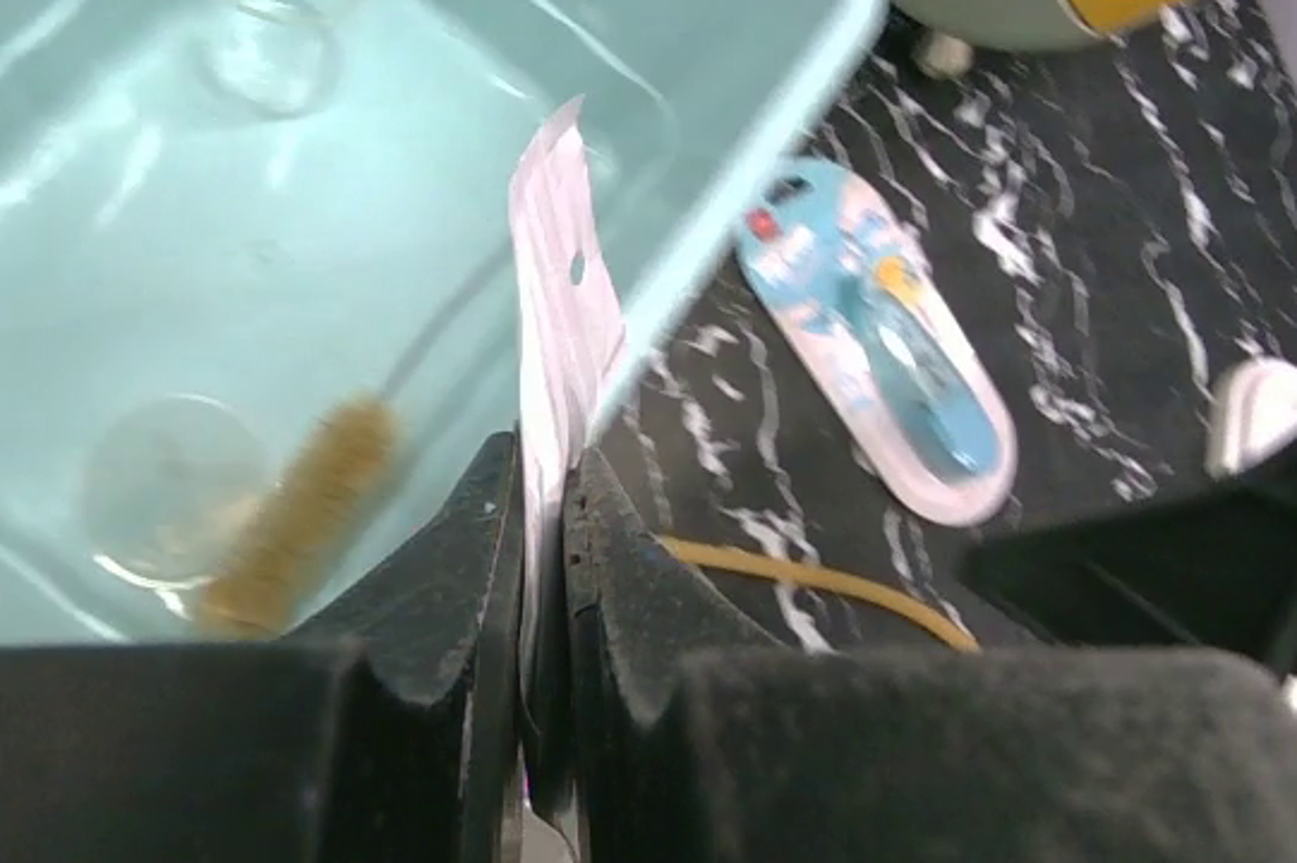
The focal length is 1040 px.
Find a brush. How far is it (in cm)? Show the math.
Pixel: (303, 523)
Opposite edges: (327, 417), (393, 460)
Apparent size = √((393 - 327)² + (460 - 417)²) = 79 px
Real size ≈ 2.6 cm
Depth = focal length · real size / apparent size = 1040 · 2.6 / 79 = 34.2 cm
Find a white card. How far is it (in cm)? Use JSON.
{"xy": [593, 322], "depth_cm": 17.1}
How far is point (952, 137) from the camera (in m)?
0.48
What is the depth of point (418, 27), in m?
0.40
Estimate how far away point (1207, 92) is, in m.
0.54
